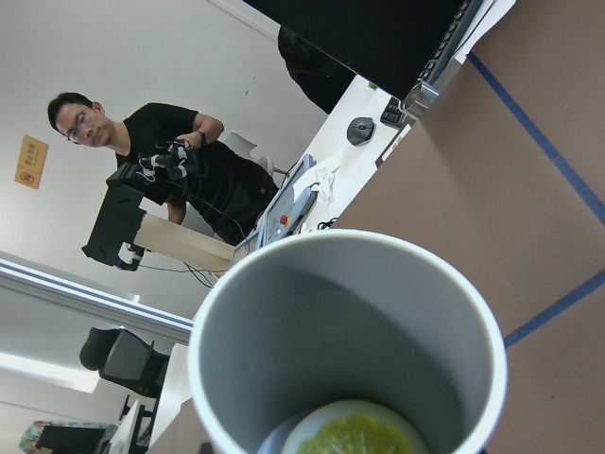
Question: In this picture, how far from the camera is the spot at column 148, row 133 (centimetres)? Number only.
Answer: 192.9

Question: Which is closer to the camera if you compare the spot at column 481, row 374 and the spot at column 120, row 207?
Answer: spot at column 481, row 374

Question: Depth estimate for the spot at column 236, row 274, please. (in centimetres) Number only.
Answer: 11.9

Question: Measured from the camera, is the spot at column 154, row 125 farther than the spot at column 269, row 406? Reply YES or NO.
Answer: YES.

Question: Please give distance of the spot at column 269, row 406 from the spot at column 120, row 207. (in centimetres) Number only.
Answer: 156.5

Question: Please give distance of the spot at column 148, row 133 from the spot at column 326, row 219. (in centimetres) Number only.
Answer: 116.5

